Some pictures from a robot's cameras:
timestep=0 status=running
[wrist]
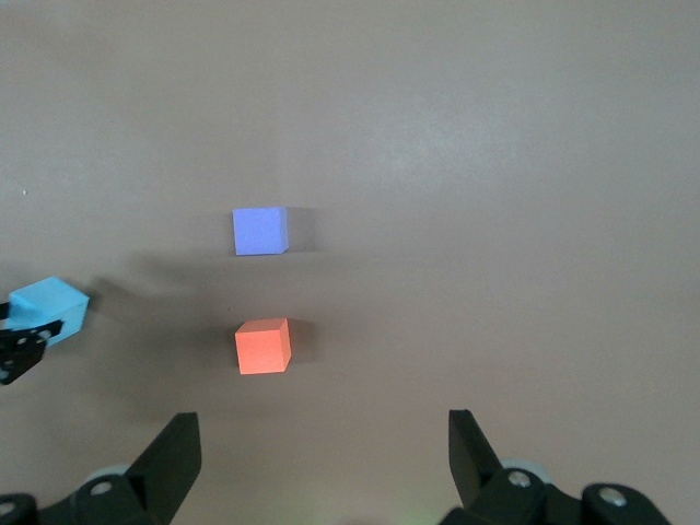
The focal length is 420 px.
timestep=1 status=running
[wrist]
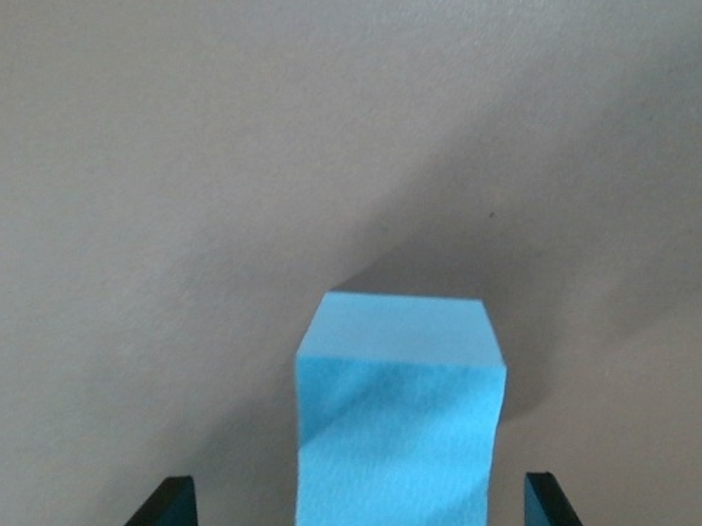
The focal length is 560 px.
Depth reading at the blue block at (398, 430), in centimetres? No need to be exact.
Somewhere near 14cm.
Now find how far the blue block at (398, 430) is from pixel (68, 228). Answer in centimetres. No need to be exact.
Roughly 15cm in a straight line.
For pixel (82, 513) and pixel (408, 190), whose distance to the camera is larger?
The more distant is pixel (82, 513).
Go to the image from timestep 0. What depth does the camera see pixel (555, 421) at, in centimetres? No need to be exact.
Roughly 65cm from the viewpoint.
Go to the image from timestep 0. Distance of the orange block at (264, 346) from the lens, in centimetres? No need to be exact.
The camera is 58cm from the orange block at (264, 346).
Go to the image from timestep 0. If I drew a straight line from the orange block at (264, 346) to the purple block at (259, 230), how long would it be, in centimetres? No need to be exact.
~16cm
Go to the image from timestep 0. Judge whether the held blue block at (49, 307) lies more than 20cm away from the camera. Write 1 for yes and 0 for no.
1
